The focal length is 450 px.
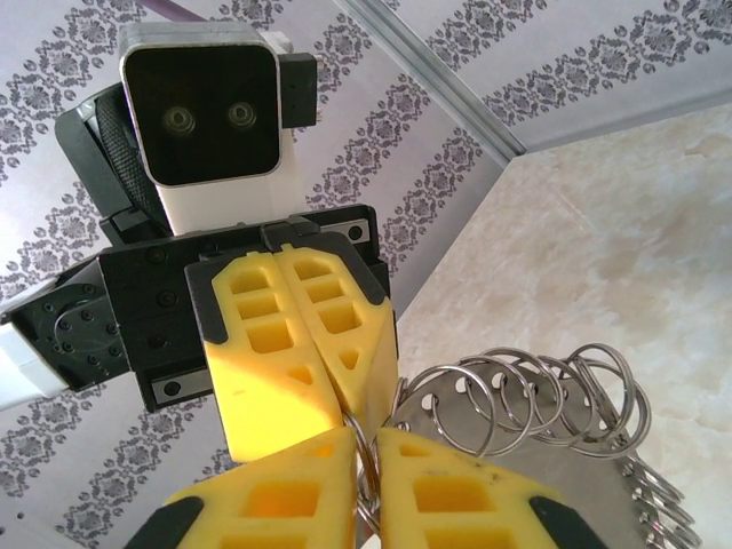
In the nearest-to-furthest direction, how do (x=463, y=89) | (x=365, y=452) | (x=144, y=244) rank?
1. (x=365, y=452)
2. (x=144, y=244)
3. (x=463, y=89)

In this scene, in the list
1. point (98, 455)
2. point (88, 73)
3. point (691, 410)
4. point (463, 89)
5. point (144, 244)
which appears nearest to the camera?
point (144, 244)

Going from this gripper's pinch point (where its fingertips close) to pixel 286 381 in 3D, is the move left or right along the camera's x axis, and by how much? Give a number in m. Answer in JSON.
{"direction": "left", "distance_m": 0.019}

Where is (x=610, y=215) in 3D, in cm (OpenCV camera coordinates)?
(26.1, -6.8, 47.8)

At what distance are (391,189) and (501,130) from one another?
0.729 feet

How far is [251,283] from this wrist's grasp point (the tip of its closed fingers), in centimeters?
6.4

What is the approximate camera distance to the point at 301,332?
114 mm

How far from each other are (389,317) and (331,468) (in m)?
0.056

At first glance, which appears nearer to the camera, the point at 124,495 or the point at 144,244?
the point at 144,244

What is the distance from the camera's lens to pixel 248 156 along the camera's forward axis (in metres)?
0.151

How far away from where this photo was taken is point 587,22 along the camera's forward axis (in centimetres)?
51.4

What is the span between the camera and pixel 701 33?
0.444 metres

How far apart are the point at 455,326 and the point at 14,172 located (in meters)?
0.636

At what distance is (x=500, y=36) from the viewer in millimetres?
616

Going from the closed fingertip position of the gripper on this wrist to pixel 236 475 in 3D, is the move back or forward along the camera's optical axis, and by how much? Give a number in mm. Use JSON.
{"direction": "back", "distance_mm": 22}

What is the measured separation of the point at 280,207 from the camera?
17.1 centimetres

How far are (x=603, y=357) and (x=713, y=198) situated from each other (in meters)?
0.168

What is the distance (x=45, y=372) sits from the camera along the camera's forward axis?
23.7 centimetres

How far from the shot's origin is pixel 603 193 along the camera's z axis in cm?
51.1

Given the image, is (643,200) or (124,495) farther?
(124,495)

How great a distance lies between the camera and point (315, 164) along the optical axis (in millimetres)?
732

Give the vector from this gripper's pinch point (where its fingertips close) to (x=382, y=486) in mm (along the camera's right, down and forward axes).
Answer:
(2, -3, -24)

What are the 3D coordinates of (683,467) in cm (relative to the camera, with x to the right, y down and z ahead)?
(19.6, 11.6, 27.6)

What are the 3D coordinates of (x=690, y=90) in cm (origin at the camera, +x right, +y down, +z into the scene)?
(36.4, -21.1, 49.9)

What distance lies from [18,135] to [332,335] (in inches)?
27.97

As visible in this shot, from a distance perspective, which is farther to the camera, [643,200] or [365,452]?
[643,200]

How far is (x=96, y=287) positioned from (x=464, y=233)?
0.606 m
